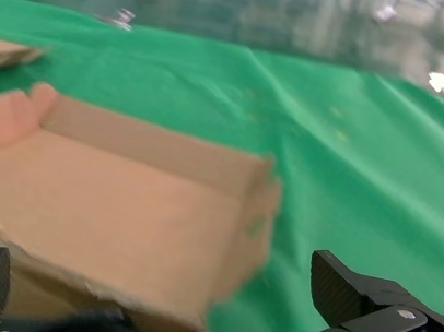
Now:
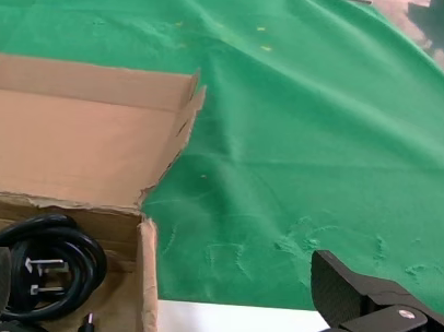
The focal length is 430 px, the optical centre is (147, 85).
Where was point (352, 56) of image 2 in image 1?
[437, 162]
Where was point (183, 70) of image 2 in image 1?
[251, 147]
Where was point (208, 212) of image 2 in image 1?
[268, 327]
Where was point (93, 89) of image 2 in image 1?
[158, 154]
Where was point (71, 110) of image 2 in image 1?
[134, 176]
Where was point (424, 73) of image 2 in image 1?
out of view
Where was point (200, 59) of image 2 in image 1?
[270, 138]
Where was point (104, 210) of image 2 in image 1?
[165, 316]
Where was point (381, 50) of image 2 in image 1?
out of view
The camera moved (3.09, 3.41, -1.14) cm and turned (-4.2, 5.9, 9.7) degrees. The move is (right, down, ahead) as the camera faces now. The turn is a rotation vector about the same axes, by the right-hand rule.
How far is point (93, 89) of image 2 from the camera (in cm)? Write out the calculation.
Match in image 1: (158, 154)
Lens distortion: small
Corrected for the turn = (158, 154) rotated by (4.2, -5.9, -9.7) degrees = (123, 123)
Disparity in y = 123 - 89 = 34 px
Pixels from centre = 123 - 85 = 38 px
Depth = (focal length · move down - pixels from centre · move ahead) / disparity = (430 · 3.41 - 38 · (-1.14)) / 34 = (1466.3 - (-43.32)) / 34 = 1509.62 / 34 = 44.4 cm
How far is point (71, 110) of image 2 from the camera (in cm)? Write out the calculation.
Match in image 1: (134, 176)
Lens distortion: small
Corrected for the turn = (134, 176) rotated by (4.2, -5.9, -9.7) degrees = (103, 149)
Disparity in y = 149 - 110 = 39 px
Pixels from centre = 149 - 85 = 64 px
Depth = (focal length · move down - pixels from centre · move ahead) / disparity = (430 · 3.41 - 64 · (-1.14)) / 39 = (1466.3 - (-72.96)) / 39 = 1539.26 / 39 = 39.5 cm
